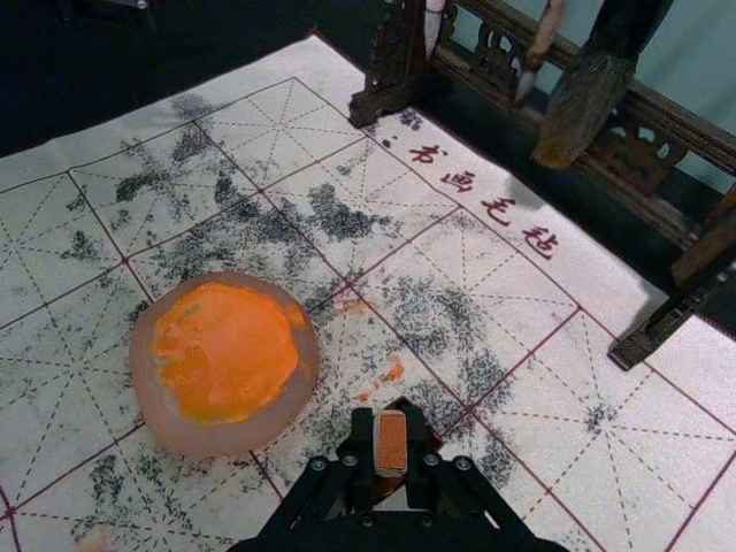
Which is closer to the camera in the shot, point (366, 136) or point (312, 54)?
point (366, 136)

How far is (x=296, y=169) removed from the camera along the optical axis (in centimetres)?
32.9

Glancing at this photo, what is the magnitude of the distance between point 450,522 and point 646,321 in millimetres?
198

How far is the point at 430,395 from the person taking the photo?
23.8 cm

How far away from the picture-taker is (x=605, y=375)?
0.247 m

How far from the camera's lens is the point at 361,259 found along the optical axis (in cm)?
28.6

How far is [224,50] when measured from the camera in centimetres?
41.4

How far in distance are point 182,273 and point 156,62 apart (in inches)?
9.24

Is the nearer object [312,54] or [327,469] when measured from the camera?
[327,469]

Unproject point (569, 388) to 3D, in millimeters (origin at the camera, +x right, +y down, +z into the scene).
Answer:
(110, 60, 241)

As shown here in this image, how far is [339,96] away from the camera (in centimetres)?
37.9

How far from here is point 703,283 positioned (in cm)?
21.1

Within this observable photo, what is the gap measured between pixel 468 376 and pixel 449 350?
0.059 feet

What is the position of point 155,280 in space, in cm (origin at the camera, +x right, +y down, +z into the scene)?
(-12.7, 0.2, 27.3)

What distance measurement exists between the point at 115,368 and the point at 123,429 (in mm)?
35

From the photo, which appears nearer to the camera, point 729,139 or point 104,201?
point 729,139

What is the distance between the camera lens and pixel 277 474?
0.706ft
